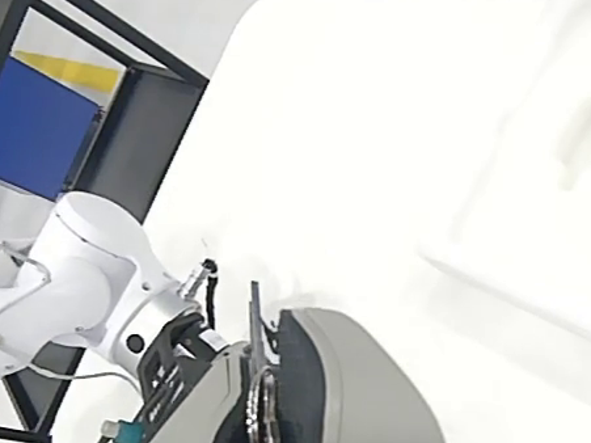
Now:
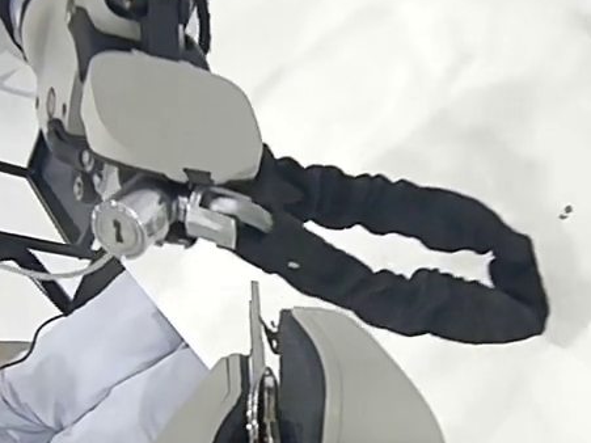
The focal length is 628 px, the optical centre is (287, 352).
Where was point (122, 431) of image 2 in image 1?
out of view
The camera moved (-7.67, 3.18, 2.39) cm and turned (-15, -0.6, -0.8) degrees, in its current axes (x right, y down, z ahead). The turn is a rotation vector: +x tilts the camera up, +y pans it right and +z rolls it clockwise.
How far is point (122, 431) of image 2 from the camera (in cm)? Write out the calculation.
Match in image 1: out of view, so can't triangulate
Depth: about 80.0 cm
